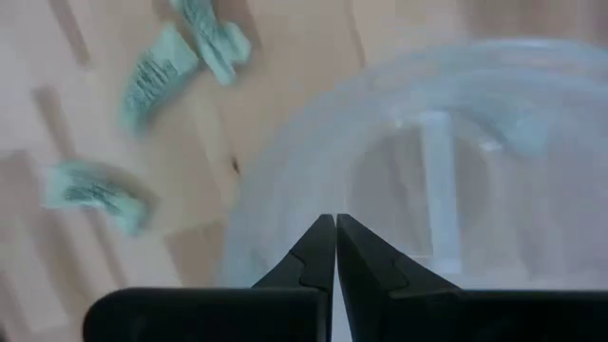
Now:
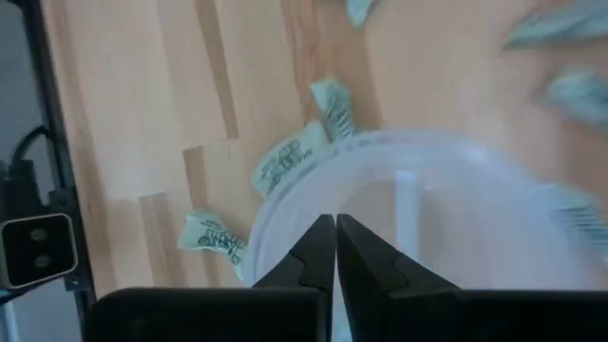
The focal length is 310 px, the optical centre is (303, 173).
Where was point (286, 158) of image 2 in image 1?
[143, 77]
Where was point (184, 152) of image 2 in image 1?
[34, 92]
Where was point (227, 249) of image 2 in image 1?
[104, 201]
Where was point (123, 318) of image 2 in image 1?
on the gripper
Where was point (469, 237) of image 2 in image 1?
[371, 138]
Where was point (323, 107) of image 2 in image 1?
[174, 4]
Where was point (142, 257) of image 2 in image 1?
[18, 230]
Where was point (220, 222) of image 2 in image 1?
[94, 172]
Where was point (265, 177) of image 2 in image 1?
[130, 106]
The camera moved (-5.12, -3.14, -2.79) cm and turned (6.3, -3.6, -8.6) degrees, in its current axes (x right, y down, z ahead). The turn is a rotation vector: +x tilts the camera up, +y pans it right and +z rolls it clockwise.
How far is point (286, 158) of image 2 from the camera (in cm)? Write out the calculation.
In image 1: (143, 77)
Lens distortion: small
With the camera's turn undone = (143, 77) rotated by (-6.3, 3.6, 8.6) degrees = (184, 95)
Disparity in x = 184 - 286 = -102 px
Pixels from centre = 184 - 303 = -119 px
Depth = (focal length * move right - pixels from centre * move ahead) / disparity = (310 * (-5.12) - (-119) * (-2.79)) / (-102) = (-1587.2 - 332.01) / (-102) = -1919.21 / (-102) = 18.8 cm
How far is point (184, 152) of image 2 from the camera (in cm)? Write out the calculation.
In image 1: (34, 92)
Lens distortion: small
With the camera's turn undone = (34, 92) rotated by (-6.3, 3.6, 8.6) degrees = (84, 96)
Disparity in x = 84 - 184 = -100 px
Pixels from centre = 84 - 303 = -219 px
Depth = (focal length * move right - pixels from centre * move ahead) / disparity = (310 * (-5.12) - (-219) * (-2.79)) / (-100) = (-1587.2 - 611.01) / (-100) = -2198.21 / (-100) = 22.0 cm
